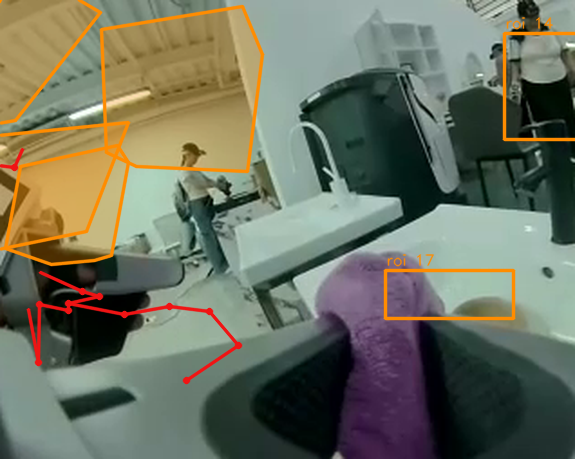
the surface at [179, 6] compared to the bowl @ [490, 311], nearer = the bowl @ [490, 311]
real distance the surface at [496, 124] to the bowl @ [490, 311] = 3.8 feet
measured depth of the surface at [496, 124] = 3.2 feet
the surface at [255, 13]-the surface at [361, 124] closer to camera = the surface at [361, 124]
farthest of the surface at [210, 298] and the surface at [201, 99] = the surface at [201, 99]
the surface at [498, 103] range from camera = 3.0 feet
